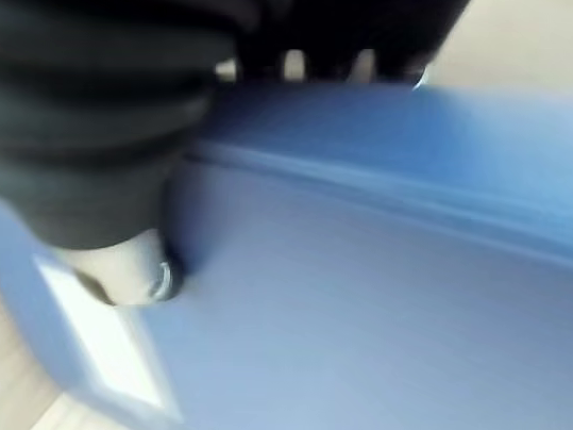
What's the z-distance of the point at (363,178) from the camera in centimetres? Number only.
6.3
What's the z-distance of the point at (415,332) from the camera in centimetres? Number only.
7.8
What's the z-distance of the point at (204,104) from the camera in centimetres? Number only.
6.3
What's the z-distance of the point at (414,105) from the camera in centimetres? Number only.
7.7
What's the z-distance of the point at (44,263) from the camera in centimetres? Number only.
11.3
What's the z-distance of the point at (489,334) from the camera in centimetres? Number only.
7.1
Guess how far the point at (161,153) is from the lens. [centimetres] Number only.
6.3
